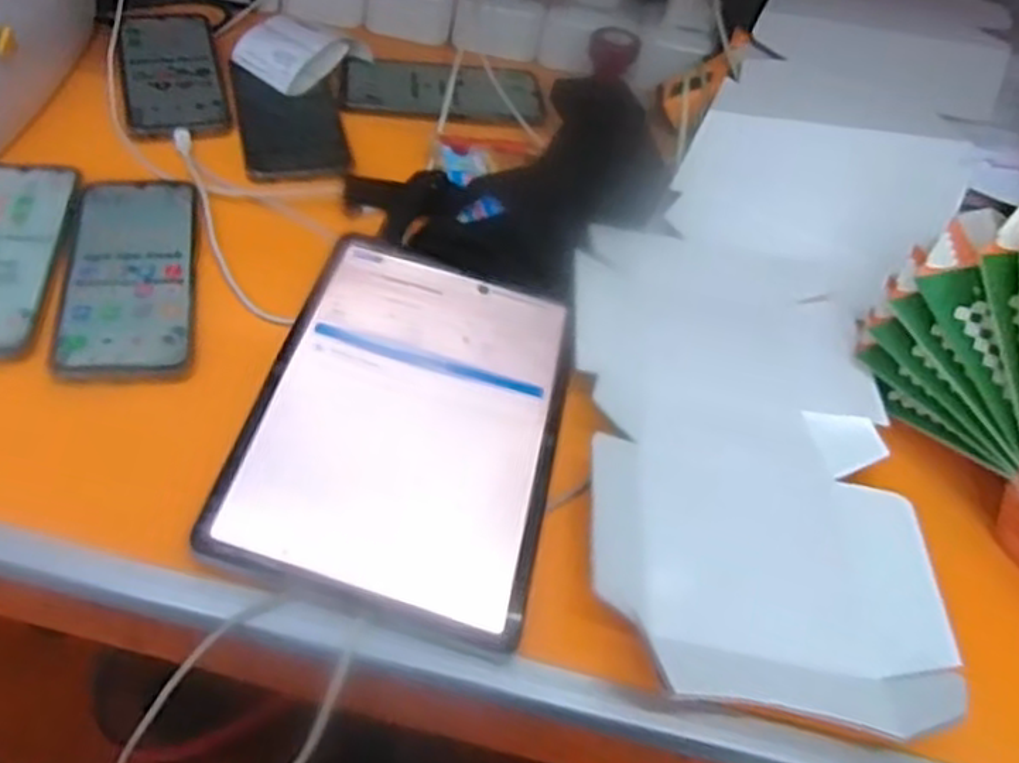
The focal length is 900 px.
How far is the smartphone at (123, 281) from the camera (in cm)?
57.6
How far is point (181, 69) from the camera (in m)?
0.733
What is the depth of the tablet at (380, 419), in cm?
50.6
